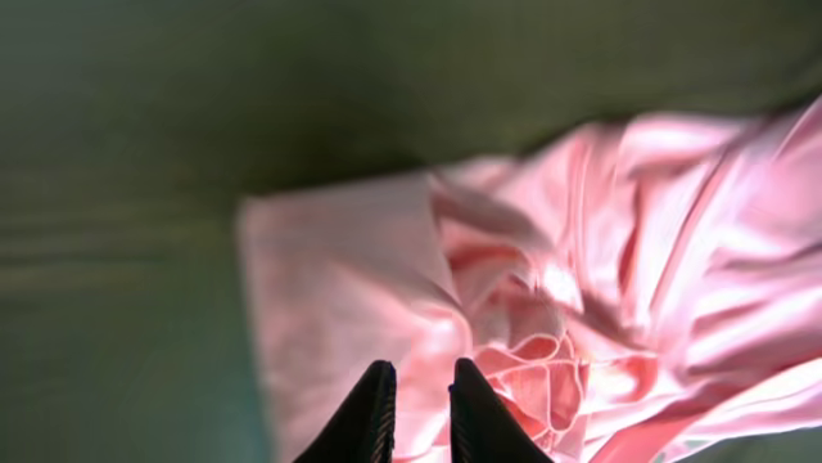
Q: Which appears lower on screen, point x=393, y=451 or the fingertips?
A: Point x=393, y=451
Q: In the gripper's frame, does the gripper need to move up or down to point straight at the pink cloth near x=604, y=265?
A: Down
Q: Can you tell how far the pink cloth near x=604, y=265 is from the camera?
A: Roughly 8.8 inches
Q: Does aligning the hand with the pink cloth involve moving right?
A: Yes
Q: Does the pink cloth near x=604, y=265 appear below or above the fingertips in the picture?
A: Above
